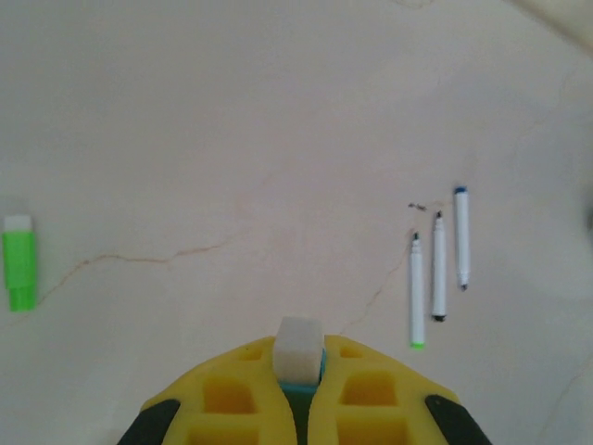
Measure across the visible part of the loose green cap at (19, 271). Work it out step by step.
Actual size ≈ 4.2 cm
Edge pixels: (17, 214), (21, 310)
Size in pixels = √((21 − 17)² + (310 − 214)²) = 96 px
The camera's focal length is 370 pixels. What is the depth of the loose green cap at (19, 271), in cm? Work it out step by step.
Depth = focal length × actual size ÷ size in pixels = 370 × 4.2 ÷ 96 = 16.2 cm
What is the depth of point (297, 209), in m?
0.240
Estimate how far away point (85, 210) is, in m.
0.181
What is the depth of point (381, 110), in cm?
28.1
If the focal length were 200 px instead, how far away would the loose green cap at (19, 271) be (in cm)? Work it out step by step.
Depth = focal length × actual size ÷ size in pixels = 200 × 4.2 ÷ 96 = 8.8 cm
